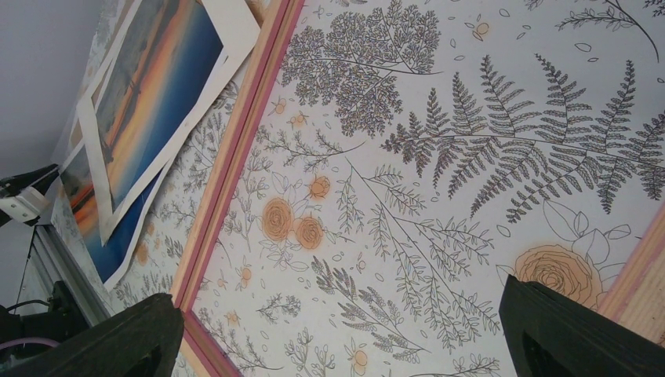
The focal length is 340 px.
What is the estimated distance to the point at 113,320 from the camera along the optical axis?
0.075 meters

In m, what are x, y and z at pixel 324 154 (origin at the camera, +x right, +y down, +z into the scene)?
(-0.008, -0.031, 0.284)

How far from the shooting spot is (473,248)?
20.8 centimetres

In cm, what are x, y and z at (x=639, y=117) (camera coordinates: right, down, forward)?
(15.4, -3.7, 16.8)

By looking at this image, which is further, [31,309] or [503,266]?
[31,309]

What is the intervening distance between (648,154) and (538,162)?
0.047 m

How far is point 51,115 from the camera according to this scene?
26.63 inches

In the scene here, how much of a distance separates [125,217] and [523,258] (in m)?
0.492

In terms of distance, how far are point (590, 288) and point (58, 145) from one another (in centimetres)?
89.5

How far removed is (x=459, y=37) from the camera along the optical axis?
0.225 meters

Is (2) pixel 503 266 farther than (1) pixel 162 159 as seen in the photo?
No

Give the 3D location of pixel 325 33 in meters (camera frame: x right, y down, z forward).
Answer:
(-0.008, -0.139, 0.295)

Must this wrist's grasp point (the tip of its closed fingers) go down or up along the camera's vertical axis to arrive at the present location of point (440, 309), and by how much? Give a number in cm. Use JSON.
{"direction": "down", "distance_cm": 4.2}

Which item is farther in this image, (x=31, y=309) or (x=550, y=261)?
(x=31, y=309)

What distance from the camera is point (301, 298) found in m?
0.284

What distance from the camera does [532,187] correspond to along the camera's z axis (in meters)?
0.192

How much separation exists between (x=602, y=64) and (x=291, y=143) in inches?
8.85

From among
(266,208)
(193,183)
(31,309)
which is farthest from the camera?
(31,309)

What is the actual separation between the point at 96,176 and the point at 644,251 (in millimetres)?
665

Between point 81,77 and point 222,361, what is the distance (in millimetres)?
678

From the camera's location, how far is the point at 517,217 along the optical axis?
19.5cm

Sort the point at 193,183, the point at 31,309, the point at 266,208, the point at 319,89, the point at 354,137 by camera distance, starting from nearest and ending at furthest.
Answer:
the point at 354,137, the point at 319,89, the point at 266,208, the point at 193,183, the point at 31,309

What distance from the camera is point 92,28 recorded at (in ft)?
2.209

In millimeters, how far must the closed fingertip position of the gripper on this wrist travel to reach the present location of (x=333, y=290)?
176

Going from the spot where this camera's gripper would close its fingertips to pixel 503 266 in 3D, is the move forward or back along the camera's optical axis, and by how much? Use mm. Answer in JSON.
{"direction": "forward", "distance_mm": 102}

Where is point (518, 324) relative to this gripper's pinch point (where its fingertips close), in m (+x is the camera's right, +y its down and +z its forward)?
(0.049, 0.003, -0.003)

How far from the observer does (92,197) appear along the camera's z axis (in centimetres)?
54.8
